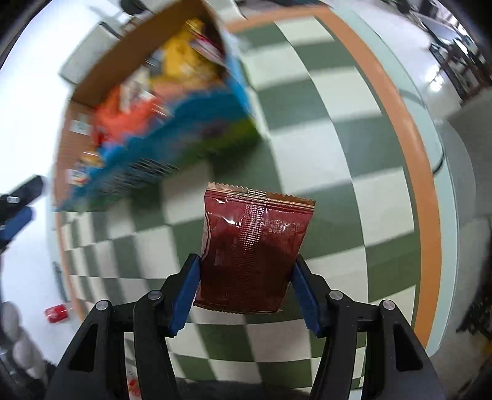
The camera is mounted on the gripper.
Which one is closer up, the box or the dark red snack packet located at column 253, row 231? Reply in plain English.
Of the box and the dark red snack packet located at column 253, row 231, the camera is closer to the dark red snack packet.
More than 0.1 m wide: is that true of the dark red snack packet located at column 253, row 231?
No.
